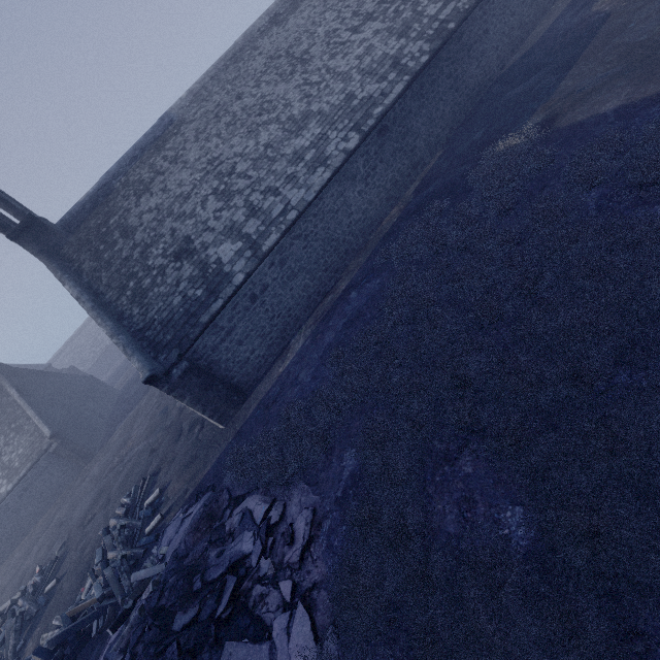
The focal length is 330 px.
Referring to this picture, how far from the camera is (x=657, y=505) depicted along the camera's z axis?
326cm

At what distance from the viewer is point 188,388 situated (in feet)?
36.8

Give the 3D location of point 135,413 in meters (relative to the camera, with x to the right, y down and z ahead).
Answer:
(-14.18, 6.06, 24.08)

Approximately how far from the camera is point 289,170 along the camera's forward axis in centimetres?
1272

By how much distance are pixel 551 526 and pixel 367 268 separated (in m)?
9.49

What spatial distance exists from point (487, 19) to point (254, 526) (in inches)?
824

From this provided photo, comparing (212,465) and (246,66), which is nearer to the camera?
(212,465)

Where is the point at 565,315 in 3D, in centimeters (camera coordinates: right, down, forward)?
(370, -23, 518)

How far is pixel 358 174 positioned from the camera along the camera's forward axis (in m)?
12.9

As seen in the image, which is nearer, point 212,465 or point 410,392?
point 410,392

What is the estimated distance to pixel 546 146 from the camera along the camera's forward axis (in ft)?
28.1

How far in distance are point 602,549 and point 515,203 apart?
762 centimetres

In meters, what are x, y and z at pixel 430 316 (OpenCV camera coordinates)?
(2.26, -0.31, 7.41)

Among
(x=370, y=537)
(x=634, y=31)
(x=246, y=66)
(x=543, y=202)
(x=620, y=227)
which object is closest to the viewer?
(x=370, y=537)

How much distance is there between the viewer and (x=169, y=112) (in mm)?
15195

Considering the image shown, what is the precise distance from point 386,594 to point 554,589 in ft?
6.72

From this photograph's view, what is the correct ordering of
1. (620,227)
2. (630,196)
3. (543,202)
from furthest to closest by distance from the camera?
(543,202) > (630,196) > (620,227)

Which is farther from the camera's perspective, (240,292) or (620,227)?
(240,292)

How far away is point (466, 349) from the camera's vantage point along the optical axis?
600 cm

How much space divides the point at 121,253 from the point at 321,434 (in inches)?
433

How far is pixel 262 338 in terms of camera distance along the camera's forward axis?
1243cm

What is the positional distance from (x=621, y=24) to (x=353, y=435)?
14.9 m

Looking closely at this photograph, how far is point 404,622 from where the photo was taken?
4.39m
